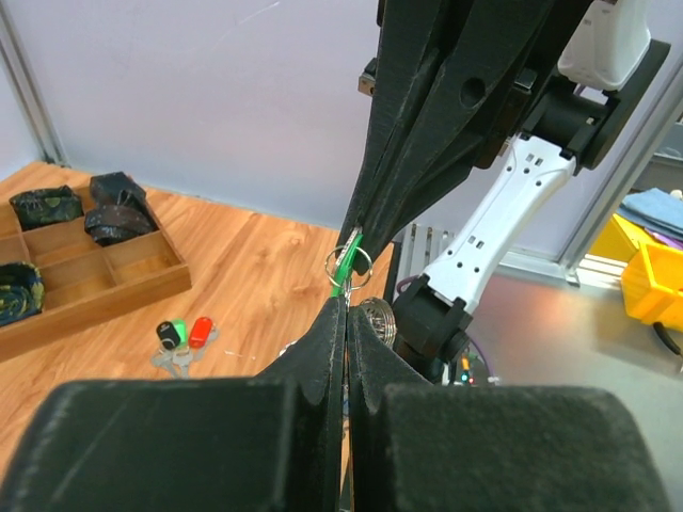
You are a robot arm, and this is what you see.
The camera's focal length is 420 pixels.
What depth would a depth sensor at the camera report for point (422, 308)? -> 449 mm
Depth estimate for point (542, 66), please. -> 161 mm
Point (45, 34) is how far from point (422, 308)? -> 757 mm
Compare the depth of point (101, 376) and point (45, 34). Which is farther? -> point (45, 34)
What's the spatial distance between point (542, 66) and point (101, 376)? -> 542 mm
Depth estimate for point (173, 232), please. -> 694 mm
